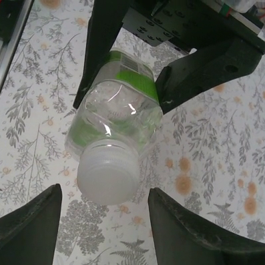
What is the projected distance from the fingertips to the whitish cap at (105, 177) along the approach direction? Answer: ~0.6 centimetres
